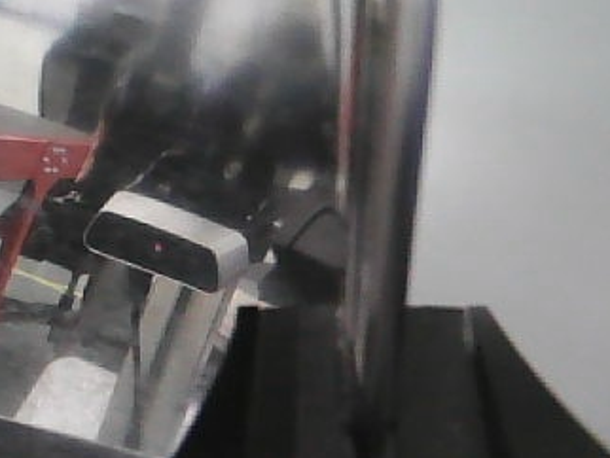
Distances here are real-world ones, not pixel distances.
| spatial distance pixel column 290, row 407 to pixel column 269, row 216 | 837 mm |
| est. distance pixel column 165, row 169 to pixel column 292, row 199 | 133 mm |
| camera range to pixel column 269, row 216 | 936 mm |
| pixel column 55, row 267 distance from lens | 928 mm |
